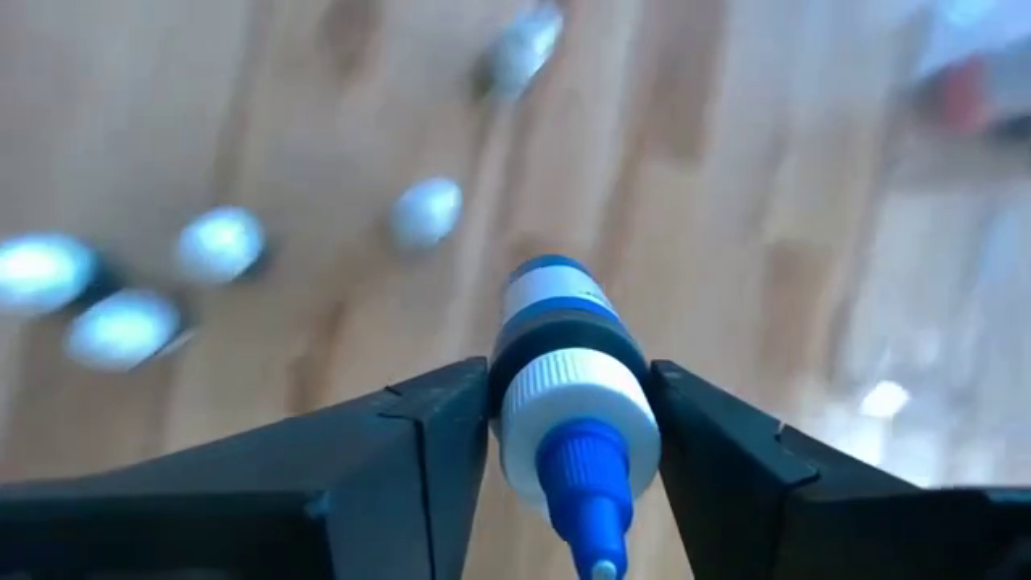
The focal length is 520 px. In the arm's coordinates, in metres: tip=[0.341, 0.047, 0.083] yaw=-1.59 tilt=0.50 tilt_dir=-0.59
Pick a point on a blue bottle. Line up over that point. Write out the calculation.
Blue bottle: at (556, 347)
Where the gripper would land: (576, 380)
Gap right in the image ≈ -0.009 m
Gap up in the image ≈ 0.008 m
Image right, in the arm's axes = (cos(yaw), sin(yaw)) = (cos(-1.59), sin(-1.59)) = (-0.019, -1.000)
Image up, in the arm's axes = (-sin(yaw), cos(yaw)) = (1.000, -0.019)
Move = gap right × image right + gap up × image up = -0.009 × (-0.019, -1.000) + 0.008 × (1.000, -0.019) = (0.008, 0.009) m
Target = tip + move = (0.341, 0.047) + (0.008, 0.009) = (0.349, 0.056) m
Length of the move = √(0.008² + 0.009²) = 0.012 m
Lined up to begin with (within 0.02 m)? 0.012 < 0.02, so yes
